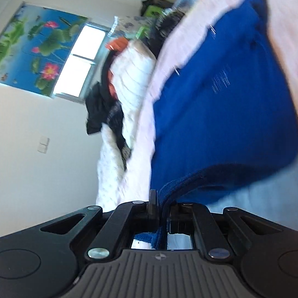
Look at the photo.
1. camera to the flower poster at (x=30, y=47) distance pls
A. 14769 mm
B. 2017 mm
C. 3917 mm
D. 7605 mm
B
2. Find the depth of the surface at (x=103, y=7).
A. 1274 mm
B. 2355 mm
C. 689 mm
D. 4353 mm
B
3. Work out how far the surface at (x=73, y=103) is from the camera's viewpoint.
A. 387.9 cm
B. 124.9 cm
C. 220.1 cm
C
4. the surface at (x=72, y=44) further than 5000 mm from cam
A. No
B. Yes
A
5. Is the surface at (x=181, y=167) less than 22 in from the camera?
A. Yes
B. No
A
